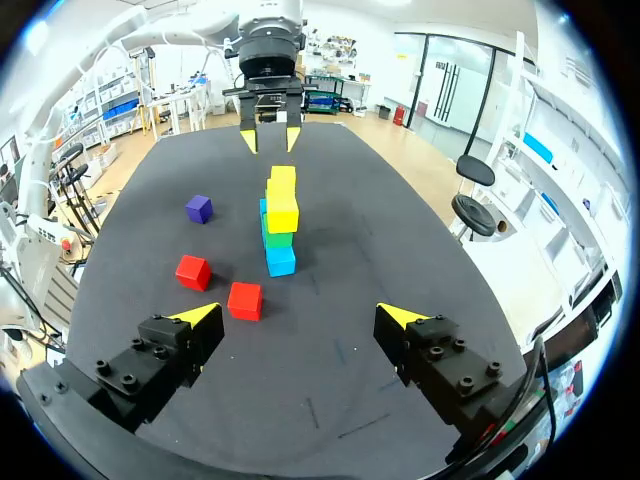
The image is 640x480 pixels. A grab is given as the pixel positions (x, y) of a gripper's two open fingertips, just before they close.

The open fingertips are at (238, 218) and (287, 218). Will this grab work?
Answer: No

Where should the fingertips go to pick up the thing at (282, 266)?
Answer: [[258, 211], [302, 211]]

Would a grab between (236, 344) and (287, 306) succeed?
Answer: No

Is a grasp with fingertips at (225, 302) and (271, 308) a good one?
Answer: Yes

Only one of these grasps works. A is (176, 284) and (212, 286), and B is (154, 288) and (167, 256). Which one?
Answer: A

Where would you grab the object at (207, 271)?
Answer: [[185, 304], [207, 253]]

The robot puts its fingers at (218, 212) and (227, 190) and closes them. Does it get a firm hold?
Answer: No

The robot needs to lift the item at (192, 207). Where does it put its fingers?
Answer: [[182, 210], [215, 223]]

